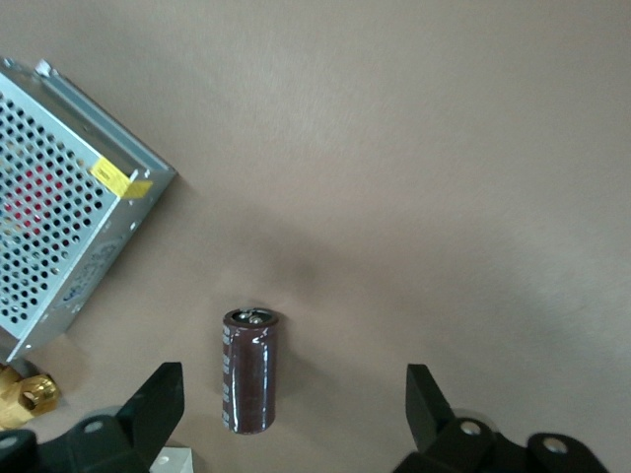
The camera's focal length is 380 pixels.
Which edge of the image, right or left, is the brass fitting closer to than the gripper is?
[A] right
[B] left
[B]
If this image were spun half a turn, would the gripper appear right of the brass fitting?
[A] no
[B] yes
[A]
